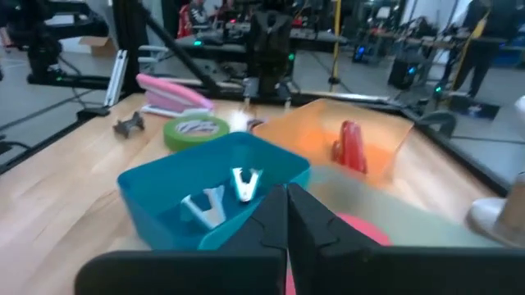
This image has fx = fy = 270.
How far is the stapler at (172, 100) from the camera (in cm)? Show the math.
Physical span ≈ 7.2 cm
Edge pixels: (169, 116), (177, 83)
Span in the image = √((177 − 169)² + (116 − 83)²) = 34 px
Depth = focal length × physical span ÷ span in the image = 270 × 7.2 ÷ 34 = 57.2 cm
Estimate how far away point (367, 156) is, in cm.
49.1
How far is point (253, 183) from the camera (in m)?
0.358
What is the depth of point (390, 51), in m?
4.282
